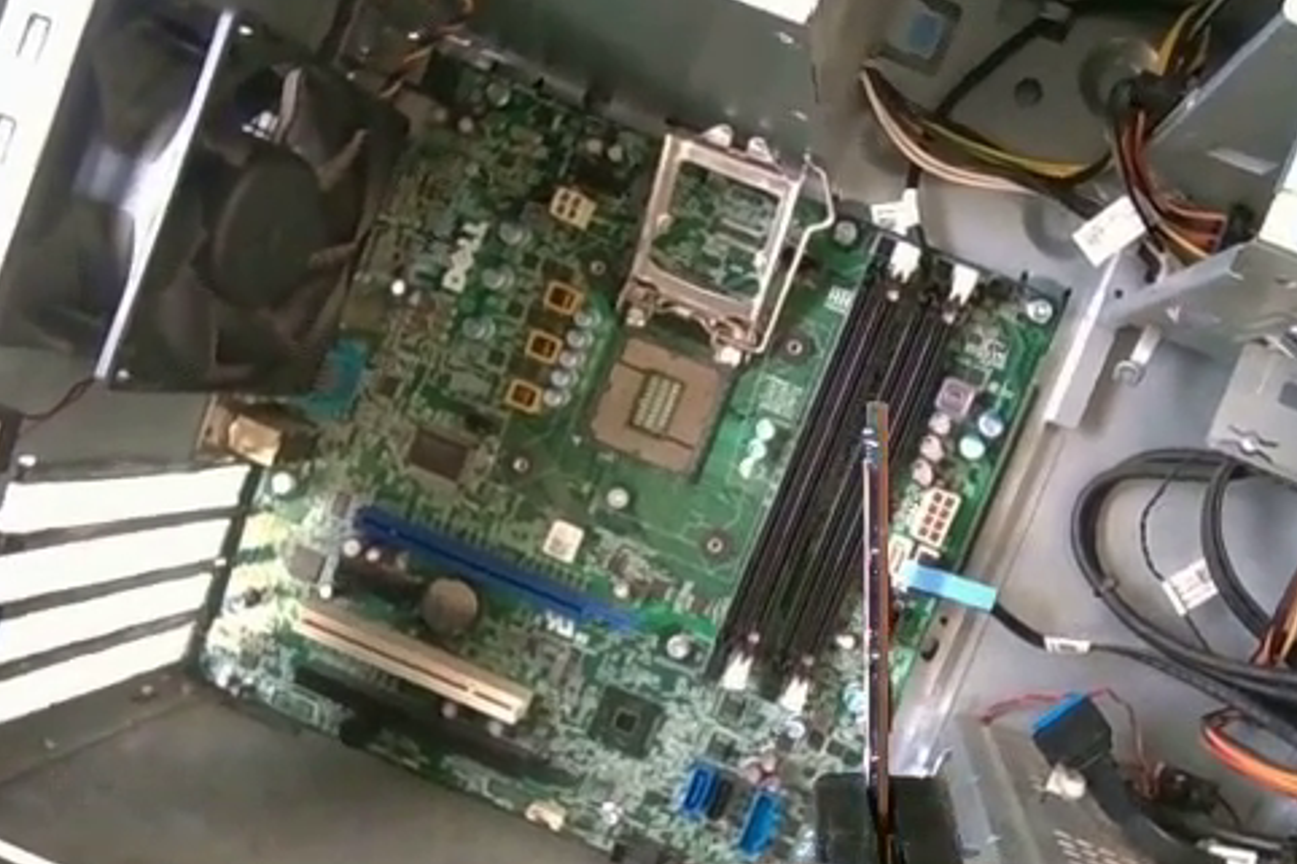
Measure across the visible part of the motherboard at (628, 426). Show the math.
True size ≈ 24.8 cm
Edge pixels: (468, 789), (751, 149)
Size in pixels = sqrt((751 - 468)^2 + (789 - 149)^2) = 700 px
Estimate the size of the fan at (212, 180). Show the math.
True size ≈ 8.8 cm
Edge pixels: (141, 387), (263, 33)
Size in pixels = sqrt((263 - 141)^2 + (387 - 33)^2) = 374 px
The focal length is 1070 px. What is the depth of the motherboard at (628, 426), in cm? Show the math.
Distance from the camera = focal length * true size / size in pixels = 1070 * 24.8 / 700 = 37.9 cm
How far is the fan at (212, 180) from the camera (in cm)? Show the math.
Distance from the camera = focal length * true size / size in pixels = 1070 * 8.8 / 374 = 25.2 cm
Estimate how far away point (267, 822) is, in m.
0.329
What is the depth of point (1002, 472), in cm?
38.1
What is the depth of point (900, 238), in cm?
36.8
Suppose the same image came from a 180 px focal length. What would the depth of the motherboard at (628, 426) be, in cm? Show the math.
Distance from the camera = focal length * true size / size in pixels = 180 * 24.8 / 700 = 6.4 cm
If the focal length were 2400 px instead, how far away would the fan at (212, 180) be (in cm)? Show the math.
Distance from the camera = focal length * true size / size in pixels = 2400 * 8.8 / 374 = 56.5 cm
